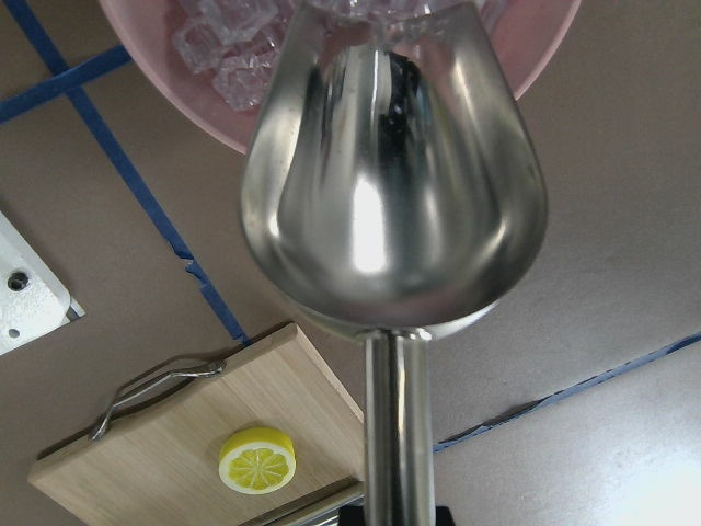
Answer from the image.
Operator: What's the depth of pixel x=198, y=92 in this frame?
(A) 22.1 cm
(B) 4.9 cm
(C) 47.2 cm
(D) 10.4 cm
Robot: (A)
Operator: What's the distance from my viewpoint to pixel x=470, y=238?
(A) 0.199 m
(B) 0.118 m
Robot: (B)
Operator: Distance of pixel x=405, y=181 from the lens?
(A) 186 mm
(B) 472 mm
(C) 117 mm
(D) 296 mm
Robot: (C)
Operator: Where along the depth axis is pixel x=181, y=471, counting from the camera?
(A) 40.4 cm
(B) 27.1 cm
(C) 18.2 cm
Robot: (A)
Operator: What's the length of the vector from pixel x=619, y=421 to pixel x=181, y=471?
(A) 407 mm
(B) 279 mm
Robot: (A)
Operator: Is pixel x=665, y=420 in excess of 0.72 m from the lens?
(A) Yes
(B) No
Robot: (B)
